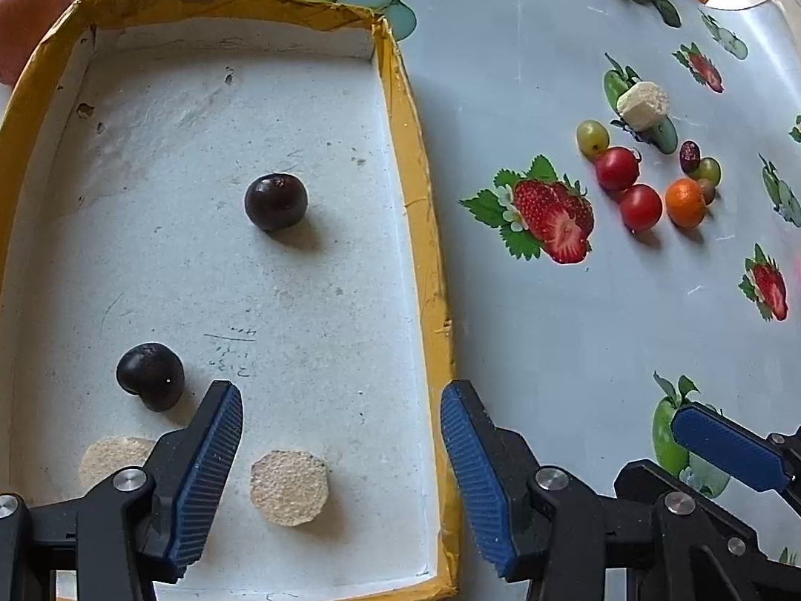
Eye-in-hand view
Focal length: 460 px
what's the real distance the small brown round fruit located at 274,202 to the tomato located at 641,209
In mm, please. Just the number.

225

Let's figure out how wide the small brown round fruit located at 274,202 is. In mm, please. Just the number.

28

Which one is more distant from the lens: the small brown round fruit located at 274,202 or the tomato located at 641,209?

tomato

